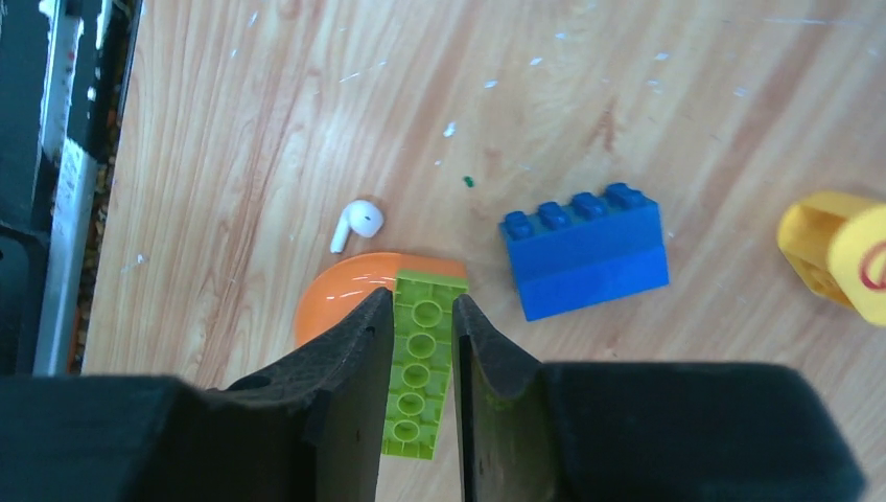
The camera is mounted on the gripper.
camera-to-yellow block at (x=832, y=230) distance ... 0.194 meters
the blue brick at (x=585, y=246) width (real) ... 0.064 meters
